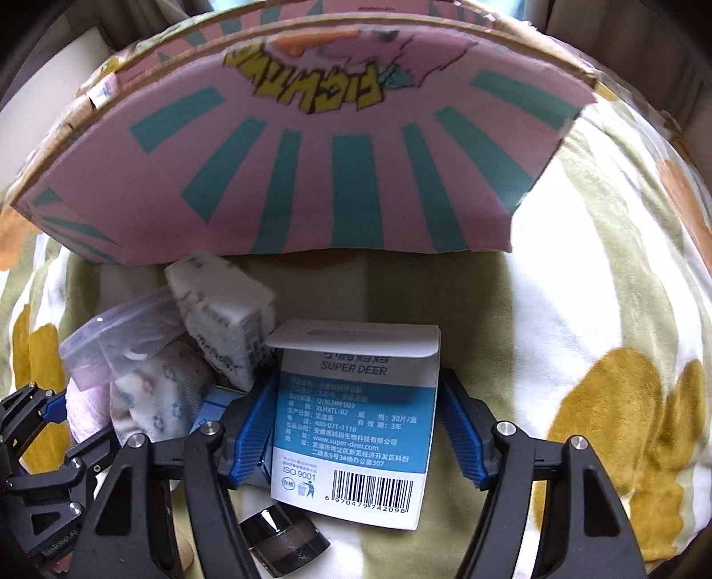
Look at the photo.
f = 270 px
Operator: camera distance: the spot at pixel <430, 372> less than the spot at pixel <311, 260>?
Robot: yes
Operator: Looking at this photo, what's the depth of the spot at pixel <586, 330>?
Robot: 4 inches
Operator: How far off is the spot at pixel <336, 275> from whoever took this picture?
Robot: 5 inches
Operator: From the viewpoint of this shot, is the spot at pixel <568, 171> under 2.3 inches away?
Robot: no
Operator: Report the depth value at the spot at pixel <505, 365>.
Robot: 4 inches
